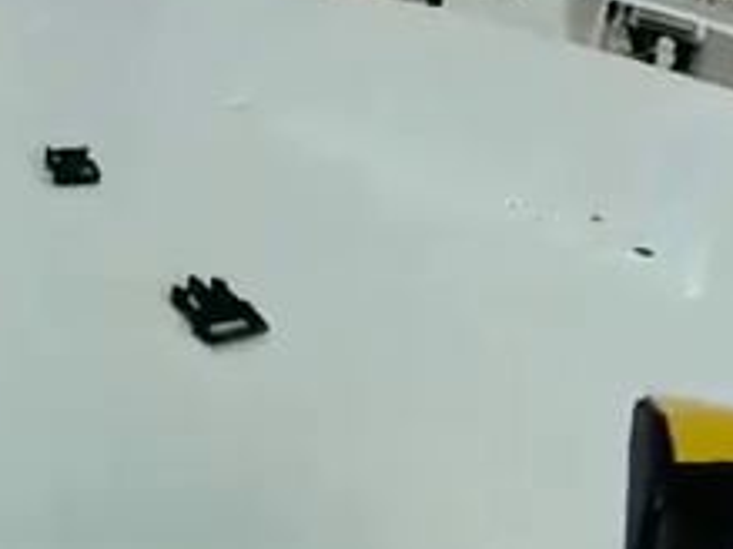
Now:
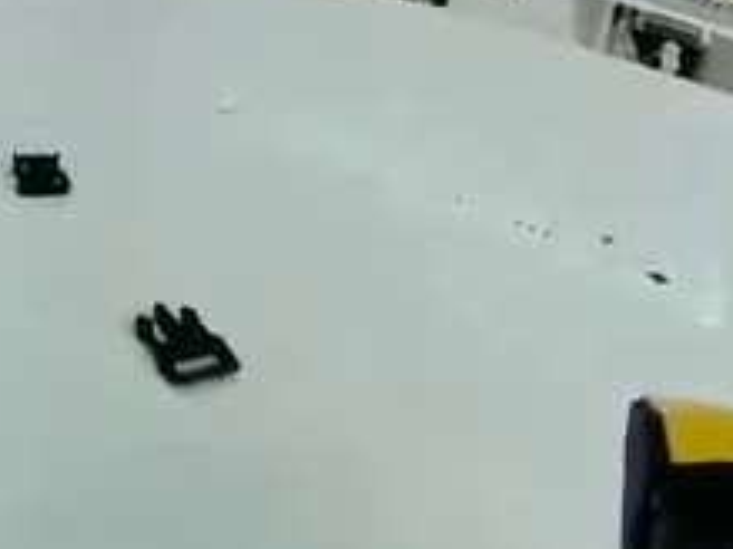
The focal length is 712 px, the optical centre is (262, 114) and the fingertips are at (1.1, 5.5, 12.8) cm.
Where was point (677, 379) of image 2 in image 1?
[678, 380]
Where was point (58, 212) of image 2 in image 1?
[85, 200]
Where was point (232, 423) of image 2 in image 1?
[238, 415]
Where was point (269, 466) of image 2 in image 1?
[271, 461]
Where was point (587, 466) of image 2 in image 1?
[582, 451]
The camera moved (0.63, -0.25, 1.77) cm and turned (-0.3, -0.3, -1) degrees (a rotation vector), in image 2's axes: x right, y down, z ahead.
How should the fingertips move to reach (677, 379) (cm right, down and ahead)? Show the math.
In image 1: (678, 380)
Lens distortion: too large to triangulate
Depth ≈ 19.6 cm
Right of the camera ≈ 13.9 cm
Down from the camera ≈ 8.9 cm
Offset = (right, down, depth) − fingertips = (13.9, 8.9, 19.6) − (1.1, 5.5, 12.8) = (12.8, 3.4, 6.8) cm
Between the fingers? no
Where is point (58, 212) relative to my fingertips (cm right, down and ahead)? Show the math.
In image 1: (85, 200)
Lens distortion: small
Corrected for the turn = (85, 200) rotated by (0.3, 0.3, 1) degrees = (88, 193)
Disparity in x = 88 − 58 = 30 px
Pixels from centre = 88 − 262 = -174 px
Depth = (focal length × move right − pixels from centre × move ahead) ÷ disparity = (712 × 0.63 − (-174) × 1.77) ÷ 30 = (448.56 − (-307.98)) ÷ 30 = 756.54 ÷ 30 = 25.2 cm
Right of the camera ≈ -7.5 cm
Down from the camera ≈ 3.6 cm
Offset = (right, down, depth) − fingertips = (-7.5, 3.6, 25.2) − (1.1, 5.5, 12.8) = (-8.6, -1.9, 12.4) cm
Between the fingers? no
